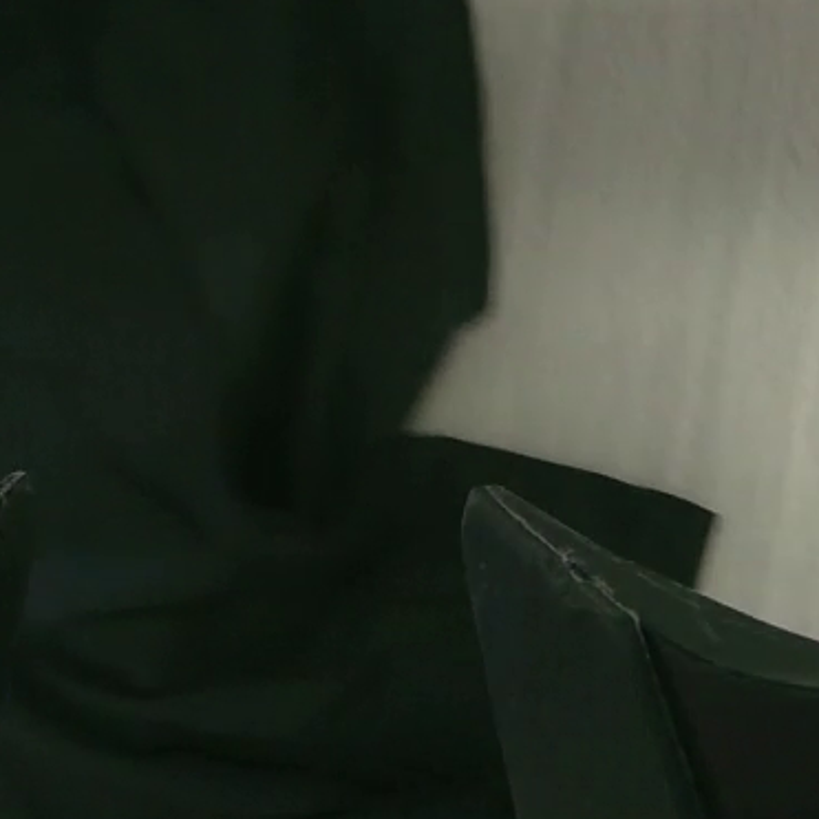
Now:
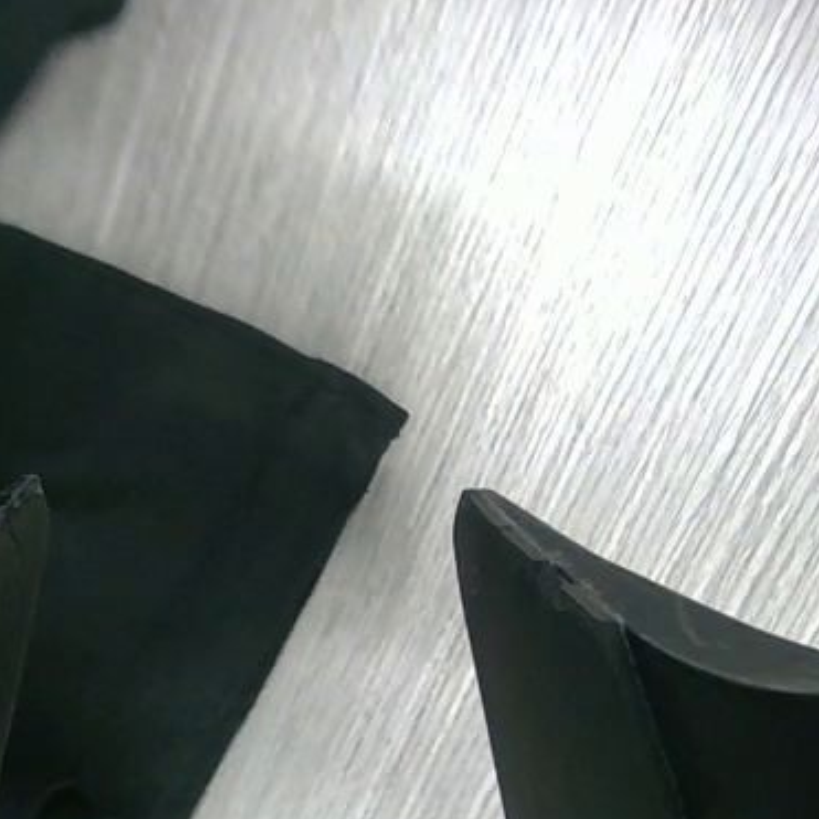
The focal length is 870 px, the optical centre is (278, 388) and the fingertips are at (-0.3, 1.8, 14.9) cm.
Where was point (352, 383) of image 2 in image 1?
[669, 499]
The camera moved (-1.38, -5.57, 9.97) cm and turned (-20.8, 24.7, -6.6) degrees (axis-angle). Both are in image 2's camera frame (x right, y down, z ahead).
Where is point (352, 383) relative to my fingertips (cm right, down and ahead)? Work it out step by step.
Match in image 1: (669, 499)
Lens distortion: small
Without the rotation = (669, 499) rotated by (20.8, -24.7, 6.6) degrees = (274, 199)
Shift in y = 199 − 383 = -184 px
Pixels from centre = 199 − 388 = -189 px
Depth = (focal length × move down − pixels from centre × move ahead) ÷ shift = (870 × (-5.57) − (-189) × 9.97) ÷ (-184) = (-4845.9 − (-1884.33)) ÷ (-184) = -2961.57 ÷ (-184) = 16.1 cm
Right of the camera = (x − centre x) × depth ÷ focal length = (352 − 278) × 16.1 ÷ 870 = 1.4 cm
Down from the camera = (y − centre y) × depth ÷ focal length = (383 − 388) × 16.1 ÷ 870 = -0.1 cm
From the fingertips = (right, down, depth) − fingertips = (1.4, -0.1, 16.1) − (-0.3, 1.8, 14.9) = (1.7, -1.9, 1.2) cm
Between the fingers? no
